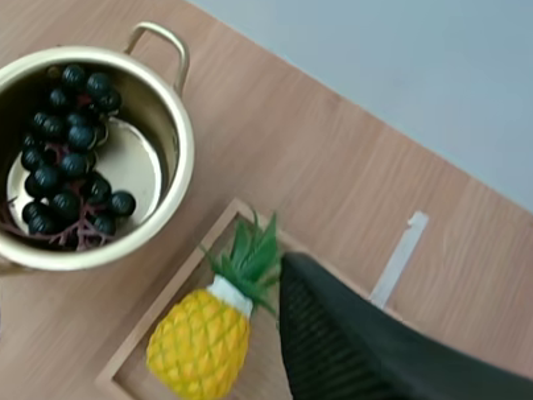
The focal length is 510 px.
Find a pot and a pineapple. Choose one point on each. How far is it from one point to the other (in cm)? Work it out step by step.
Pot: at (145, 160), depth ≈ 41.0 cm
Pineapple: at (198, 342), depth ≈ 29.8 cm
Difference in the image plane ≈ 10.9 cm
Depth difference = 41.0 - 29.8 = 11.2 cm
Straight-line distance = √(difference in the image plane² + depth difference²) = √(10.9² + 11.2²) = 15.6 cm
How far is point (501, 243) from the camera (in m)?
0.404
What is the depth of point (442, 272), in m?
0.391
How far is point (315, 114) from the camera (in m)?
0.448
